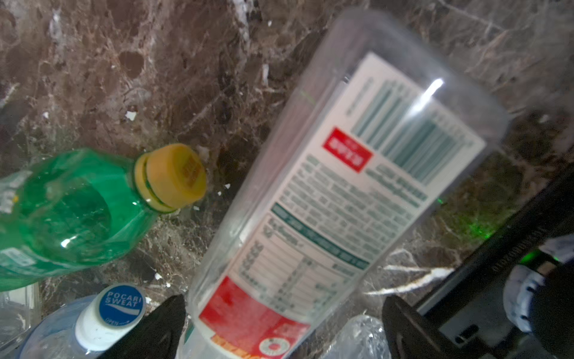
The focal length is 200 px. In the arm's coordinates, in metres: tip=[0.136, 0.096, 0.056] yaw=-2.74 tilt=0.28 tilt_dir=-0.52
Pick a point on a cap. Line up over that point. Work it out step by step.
Cap: at (120, 306)
Where the gripper would land: (294, 245)
Offset right in the image ≈ -0.106 m
Offset up in the image ≈ -0.028 m
Image right, in the arm's axes = (cos(yaw), sin(yaw)) = (cos(-2.74), sin(-2.74)) = (-0.920, -0.391)
Image up, in the arm's axes = (-sin(yaw), cos(yaw)) = (0.391, -0.920)
Move = offset right × image right + offset up × image up = -0.106 × (-0.920, -0.391) + (-0.028) × (0.391, -0.920) = (0.087, 0.067) m
Goal = tip + move = (0.136, 0.096) + (0.087, 0.067) = (0.223, 0.163) m
Length of the move = √(0.087² + 0.067²) = 0.110 m
Lined up already (within 0.02 m)? 0.110 ≥ 0.02, so no
